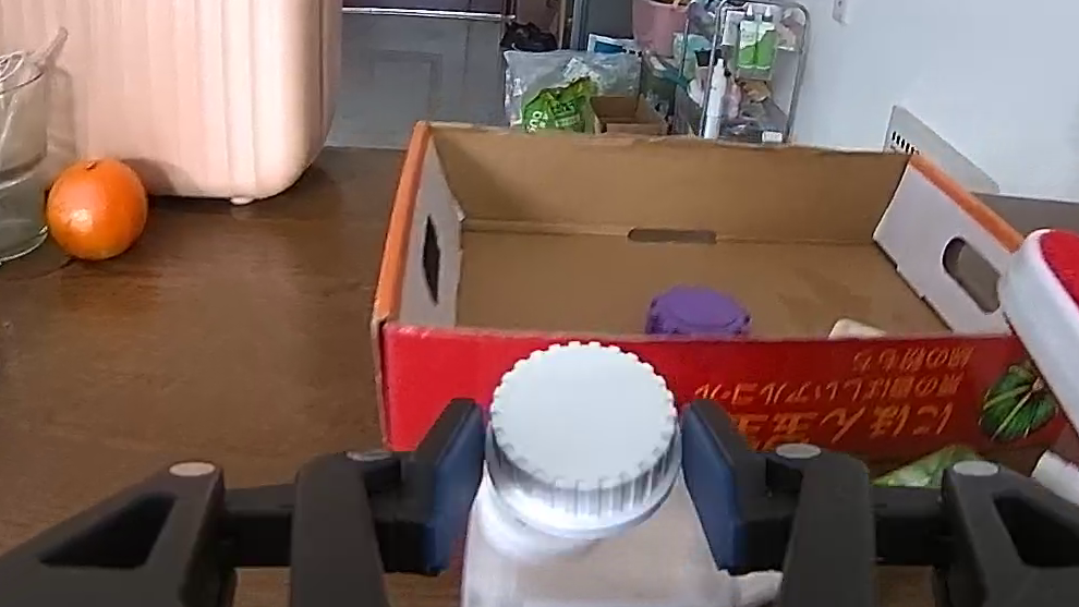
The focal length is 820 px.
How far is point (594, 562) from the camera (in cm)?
22.9
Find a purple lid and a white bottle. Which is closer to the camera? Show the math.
Purple lid: at (698, 313), depth ≈ 41.2 cm
White bottle: at (592, 561), depth ≈ 22.9 cm
Compare the depths: 22.9 < 41.2
Answer: white bottle
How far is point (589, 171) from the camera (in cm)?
50.5
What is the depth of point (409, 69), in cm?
367.4
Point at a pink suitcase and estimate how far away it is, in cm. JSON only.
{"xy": [123, 5], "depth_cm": 42.5}
